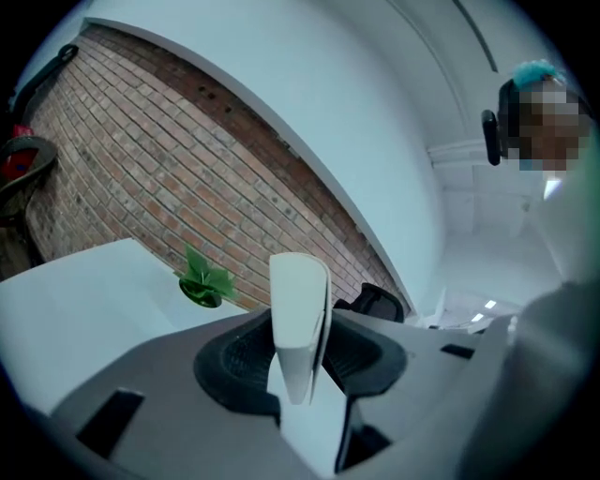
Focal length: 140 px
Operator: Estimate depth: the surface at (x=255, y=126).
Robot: It's roughly 54.4cm from the lens.
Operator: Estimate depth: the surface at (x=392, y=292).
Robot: It's roughly 136.4cm from the lens.
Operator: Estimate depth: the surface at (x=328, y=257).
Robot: It's roughly 84.8cm from the lens.
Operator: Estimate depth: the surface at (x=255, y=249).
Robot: It's roughly 64.2cm from the lens.
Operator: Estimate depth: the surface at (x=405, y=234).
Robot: It's roughly 102.0cm from the lens.
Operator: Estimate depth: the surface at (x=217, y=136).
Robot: It's roughly 48.7cm from the lens.
